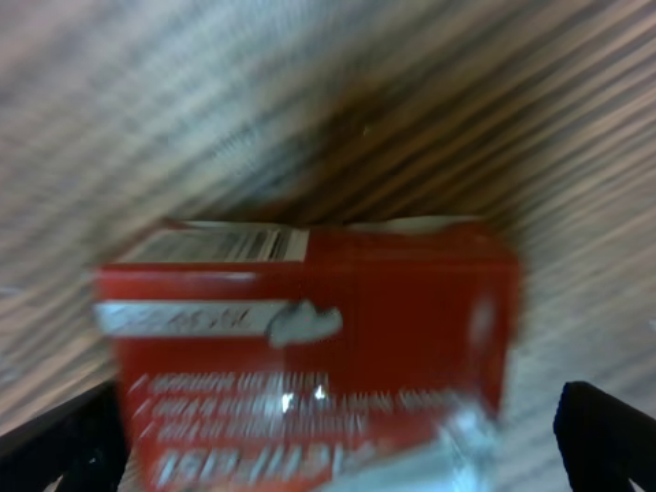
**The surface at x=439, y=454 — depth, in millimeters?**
About 82 millimeters.

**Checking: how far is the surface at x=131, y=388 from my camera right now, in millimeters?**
That's 77 millimeters.

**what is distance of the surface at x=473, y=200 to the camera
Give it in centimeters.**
9.6 centimeters from the camera.

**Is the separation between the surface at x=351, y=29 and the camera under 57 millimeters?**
no

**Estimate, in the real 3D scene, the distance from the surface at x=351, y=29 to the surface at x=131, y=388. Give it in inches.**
It's about 3.0 inches.

